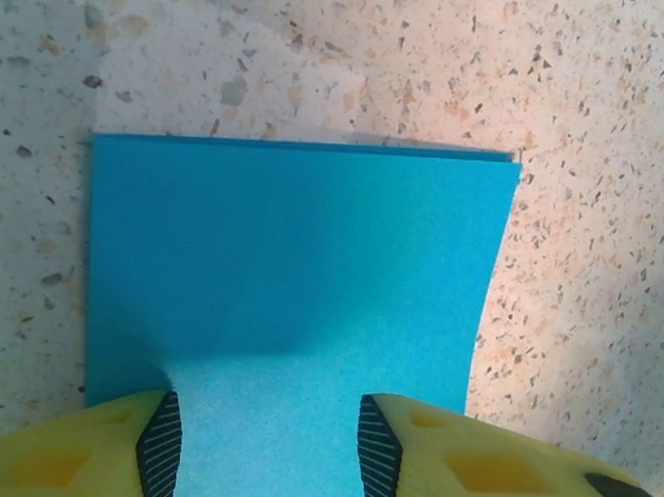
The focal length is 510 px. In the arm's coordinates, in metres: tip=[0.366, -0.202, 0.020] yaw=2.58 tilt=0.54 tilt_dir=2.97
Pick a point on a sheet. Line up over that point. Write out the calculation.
Sheet: pixel (289, 256)
Where the gripper would land: (249, 392)
Error right in the image ≈ 0.008 m
Error up in the image ≈ 0.027 m
Image right, in the arm's axes = (cos(yaw), sin(yaw)) = (cos(2.58), sin(2.58)) = (-0.846, 0.533)
Image up, in the arm's axes = (-sin(yaw), cos(yaw)) = (-0.533, -0.846)
Move = error right × image right + error up × image up = 0.008 × (-0.846, 0.533) + 0.027 × (-0.533, -0.846) = (-0.021, -0.019) m
Goal = tip + move = (0.366, -0.202) + (-0.021, -0.019) = (0.345, -0.221) m
Length of the move = √((-0.021)² + (-0.019)²) = 0.028 m
Lined up before the move (within 0.02 m)? 0.028 ≥ 0.02, so no
